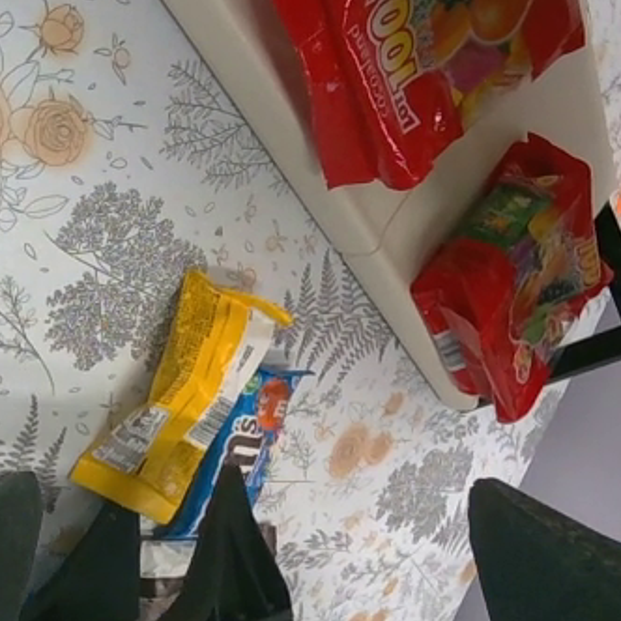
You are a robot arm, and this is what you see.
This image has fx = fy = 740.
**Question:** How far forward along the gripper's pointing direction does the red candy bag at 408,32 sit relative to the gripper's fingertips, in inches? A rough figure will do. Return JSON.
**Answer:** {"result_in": 10}

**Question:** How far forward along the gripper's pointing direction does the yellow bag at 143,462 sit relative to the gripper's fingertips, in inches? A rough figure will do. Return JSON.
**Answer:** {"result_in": 6}

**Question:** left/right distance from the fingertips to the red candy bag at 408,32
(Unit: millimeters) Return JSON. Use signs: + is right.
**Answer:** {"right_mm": 67}

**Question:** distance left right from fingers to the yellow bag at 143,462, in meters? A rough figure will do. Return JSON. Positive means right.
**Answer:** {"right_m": -0.06}

